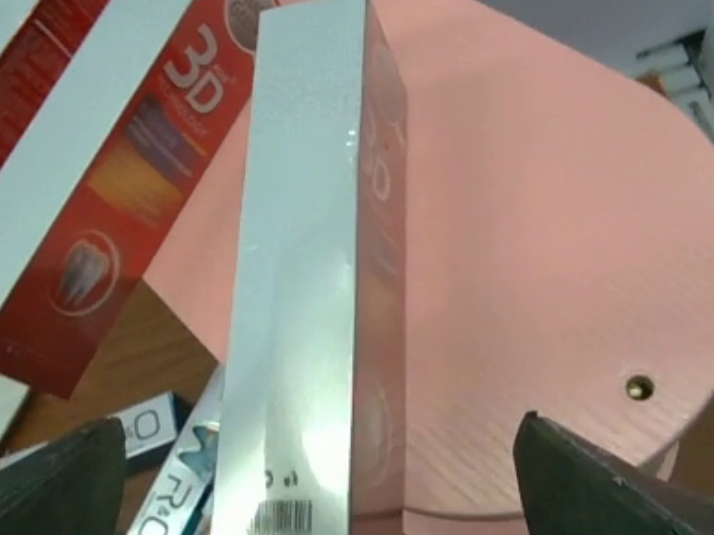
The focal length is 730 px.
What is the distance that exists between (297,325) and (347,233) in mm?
31

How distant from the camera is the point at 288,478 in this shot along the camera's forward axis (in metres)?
0.187

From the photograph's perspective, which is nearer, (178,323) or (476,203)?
(476,203)

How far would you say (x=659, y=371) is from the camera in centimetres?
22.7

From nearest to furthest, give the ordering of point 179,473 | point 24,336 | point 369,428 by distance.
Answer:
point 369,428, point 24,336, point 179,473

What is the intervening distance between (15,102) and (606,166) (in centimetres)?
24.8

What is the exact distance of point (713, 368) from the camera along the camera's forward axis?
0.732ft

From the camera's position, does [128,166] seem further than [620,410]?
Yes

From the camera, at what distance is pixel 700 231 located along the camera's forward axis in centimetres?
24.5

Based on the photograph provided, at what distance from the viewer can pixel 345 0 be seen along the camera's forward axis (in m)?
0.258

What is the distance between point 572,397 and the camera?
230 mm

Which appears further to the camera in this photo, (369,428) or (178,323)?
(178,323)

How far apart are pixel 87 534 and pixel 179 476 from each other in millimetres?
509

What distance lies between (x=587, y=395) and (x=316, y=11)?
0.157 metres

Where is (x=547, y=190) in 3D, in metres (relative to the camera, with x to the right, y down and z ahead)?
(0.068, -0.027, 0.268)

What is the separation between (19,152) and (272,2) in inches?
4.88

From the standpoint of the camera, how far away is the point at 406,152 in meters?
0.291

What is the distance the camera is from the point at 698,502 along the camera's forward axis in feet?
0.310

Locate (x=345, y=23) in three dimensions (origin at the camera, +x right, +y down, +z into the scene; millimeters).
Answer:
(-4, -82, 254)

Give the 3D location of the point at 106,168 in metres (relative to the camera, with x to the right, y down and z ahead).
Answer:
(-0.094, -0.037, 0.272)

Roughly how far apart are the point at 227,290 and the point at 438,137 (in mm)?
102

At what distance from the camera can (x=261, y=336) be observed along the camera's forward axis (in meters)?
0.209

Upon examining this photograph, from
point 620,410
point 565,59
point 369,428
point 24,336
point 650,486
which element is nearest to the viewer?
point 650,486
